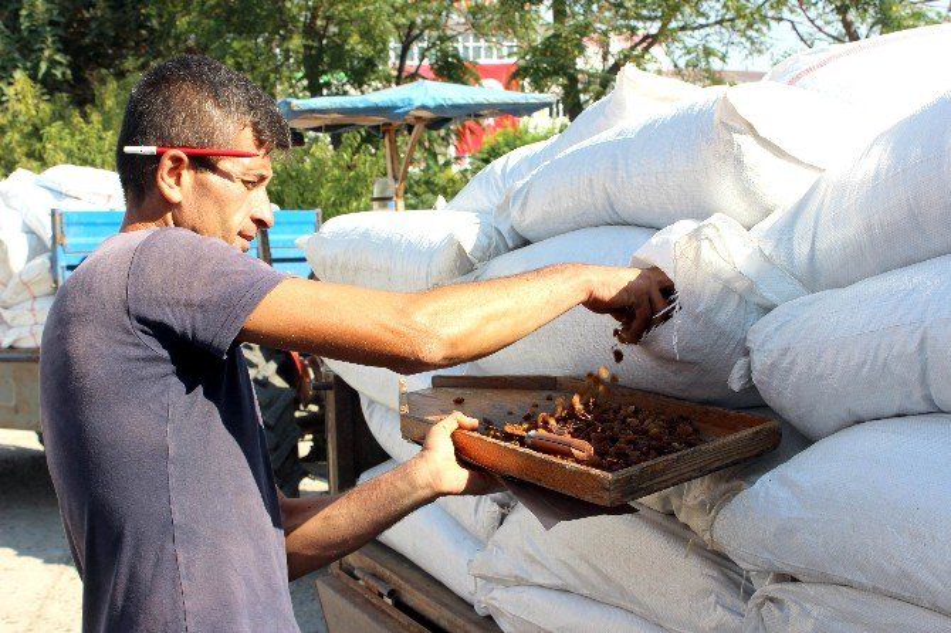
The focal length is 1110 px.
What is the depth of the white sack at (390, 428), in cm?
311.5
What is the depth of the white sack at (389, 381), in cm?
301.4
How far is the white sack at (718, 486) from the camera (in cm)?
175.5
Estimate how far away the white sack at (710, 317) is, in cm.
180.6
